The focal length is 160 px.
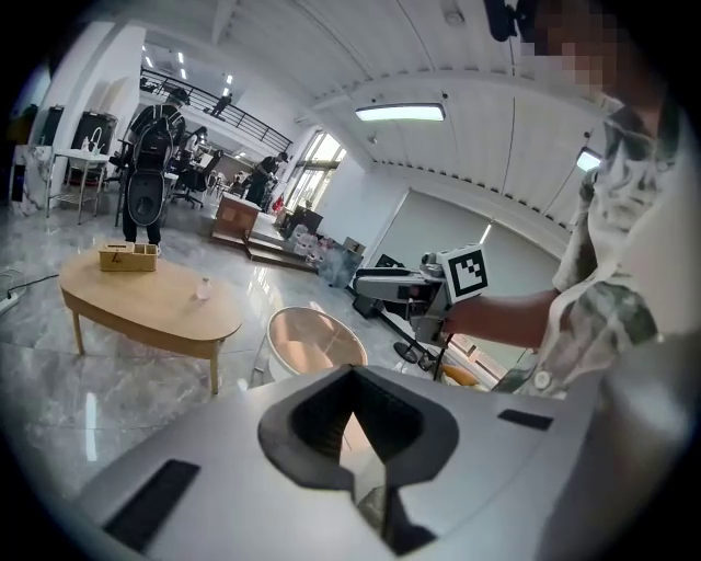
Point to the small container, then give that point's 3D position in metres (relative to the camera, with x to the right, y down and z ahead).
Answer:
(202,288), at (-0.698, 0.031, 0.629)

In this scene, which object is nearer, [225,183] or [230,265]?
[230,265]

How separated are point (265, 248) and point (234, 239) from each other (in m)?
0.552

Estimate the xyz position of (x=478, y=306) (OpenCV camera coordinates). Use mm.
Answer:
(194, 36, 213)

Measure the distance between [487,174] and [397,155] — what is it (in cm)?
170.7

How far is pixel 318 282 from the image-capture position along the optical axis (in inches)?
121.21

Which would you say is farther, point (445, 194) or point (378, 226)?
point (378, 226)

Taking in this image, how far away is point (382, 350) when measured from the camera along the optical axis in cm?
208.5

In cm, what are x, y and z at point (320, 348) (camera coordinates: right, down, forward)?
(-21.1, 47.7, 112.3)

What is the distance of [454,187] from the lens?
2442 mm

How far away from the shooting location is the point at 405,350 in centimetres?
230.7

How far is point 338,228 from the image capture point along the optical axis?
393.0 cm

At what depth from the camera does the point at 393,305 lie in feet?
0.905

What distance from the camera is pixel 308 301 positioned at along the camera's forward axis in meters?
2.222

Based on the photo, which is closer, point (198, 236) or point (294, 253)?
point (198, 236)

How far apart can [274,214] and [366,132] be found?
4577mm

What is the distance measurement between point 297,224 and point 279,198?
124.79 inches

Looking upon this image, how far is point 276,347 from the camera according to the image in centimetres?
85.6
